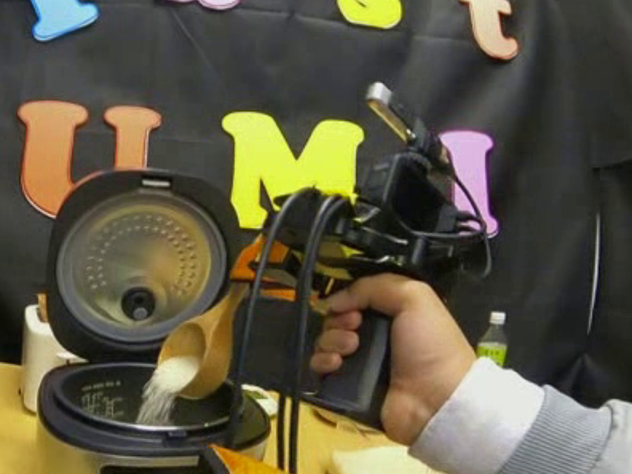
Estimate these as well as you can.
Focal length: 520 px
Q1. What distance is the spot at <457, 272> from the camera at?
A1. 30.3 cm

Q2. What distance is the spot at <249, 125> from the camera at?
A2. 108.2 cm

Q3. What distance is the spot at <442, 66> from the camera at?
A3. 122.6 cm

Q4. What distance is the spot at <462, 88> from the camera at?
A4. 123.5 cm

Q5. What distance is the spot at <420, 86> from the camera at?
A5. 122.0 cm

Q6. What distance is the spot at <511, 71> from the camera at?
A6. 124.4 cm

